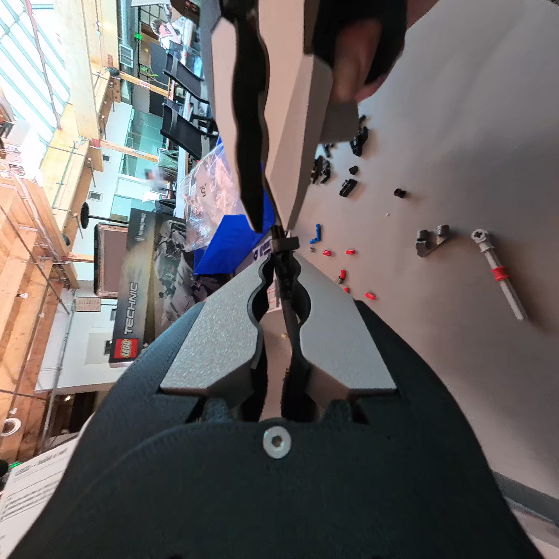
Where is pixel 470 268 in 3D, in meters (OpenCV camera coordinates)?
(0.139, -0.008, 0.171)

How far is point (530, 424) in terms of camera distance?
0.14 meters

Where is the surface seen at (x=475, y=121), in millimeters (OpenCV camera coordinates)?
(147, -119, 176)

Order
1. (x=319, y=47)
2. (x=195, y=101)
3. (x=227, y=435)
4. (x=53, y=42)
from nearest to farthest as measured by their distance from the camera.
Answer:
1. (x=227, y=435)
2. (x=319, y=47)
3. (x=195, y=101)
4. (x=53, y=42)

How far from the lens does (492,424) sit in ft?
0.50

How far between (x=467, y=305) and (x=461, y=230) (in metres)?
0.06

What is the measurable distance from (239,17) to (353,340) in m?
0.15

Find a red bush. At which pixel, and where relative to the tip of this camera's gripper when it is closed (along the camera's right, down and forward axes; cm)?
[499,272], offset (14.1, 1.1, -0.1)

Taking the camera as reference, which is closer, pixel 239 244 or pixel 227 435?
pixel 227 435

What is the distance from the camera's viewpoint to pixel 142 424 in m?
0.06

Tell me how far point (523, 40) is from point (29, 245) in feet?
23.59

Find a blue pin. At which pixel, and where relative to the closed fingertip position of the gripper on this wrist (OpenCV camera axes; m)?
(318, 235), offset (0.054, -0.046, 0.173)

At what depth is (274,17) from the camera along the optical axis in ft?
0.29

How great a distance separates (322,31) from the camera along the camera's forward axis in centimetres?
8.0

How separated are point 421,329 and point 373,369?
15.8cm

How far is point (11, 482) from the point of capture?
0.37 meters

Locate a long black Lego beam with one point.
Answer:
(286, 290)

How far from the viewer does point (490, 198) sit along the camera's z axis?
0.16m

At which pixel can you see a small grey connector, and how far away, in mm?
[285, 242], 139 mm

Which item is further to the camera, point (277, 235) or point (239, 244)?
point (239, 244)

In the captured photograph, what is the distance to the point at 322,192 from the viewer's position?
332mm
